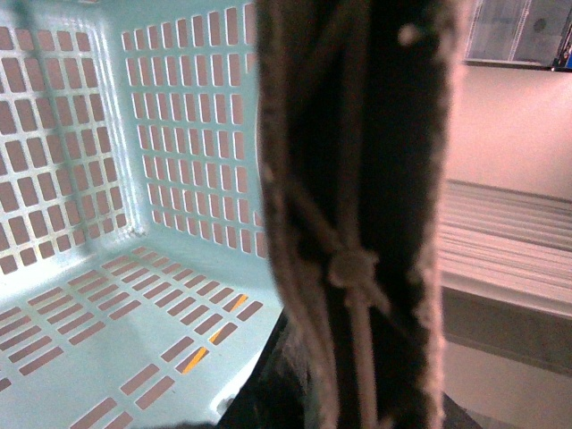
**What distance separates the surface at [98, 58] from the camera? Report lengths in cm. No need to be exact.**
29cm

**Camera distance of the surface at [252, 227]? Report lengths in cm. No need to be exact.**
29cm

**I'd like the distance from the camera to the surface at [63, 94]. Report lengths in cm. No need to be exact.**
27cm

